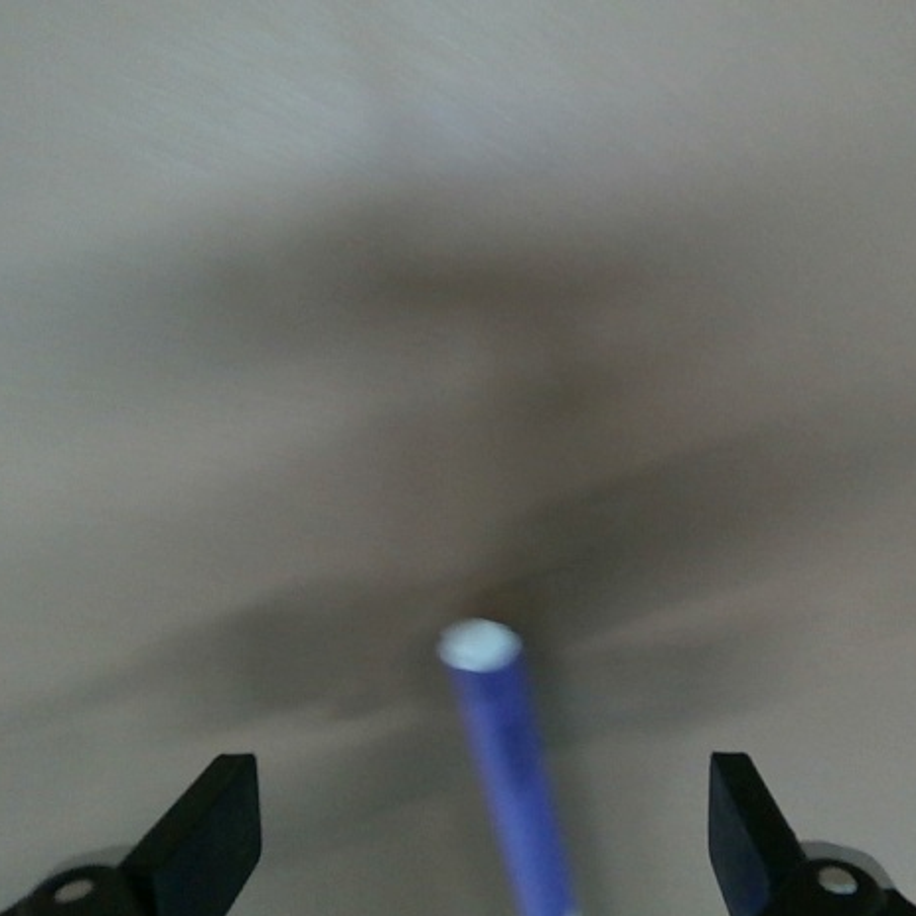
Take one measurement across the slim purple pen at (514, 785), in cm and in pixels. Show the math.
Actual span ≈ 1.7 cm
Endpoints: (485, 792), (550, 778)
Span in pixels = √((550 − 485)² + (792 − 778)²) = 66 px
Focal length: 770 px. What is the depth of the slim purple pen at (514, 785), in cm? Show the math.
Distance from the camera = focal length × actual span / span in pixels = 770 × 1.7 / 66 = 19.8 cm
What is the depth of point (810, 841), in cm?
22.1
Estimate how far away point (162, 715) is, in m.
0.18
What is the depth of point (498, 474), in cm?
16.7
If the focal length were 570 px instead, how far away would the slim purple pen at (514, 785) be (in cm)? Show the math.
Distance from the camera = focal length × actual span / span in pixels = 570 × 1.7 / 66 = 14.7 cm
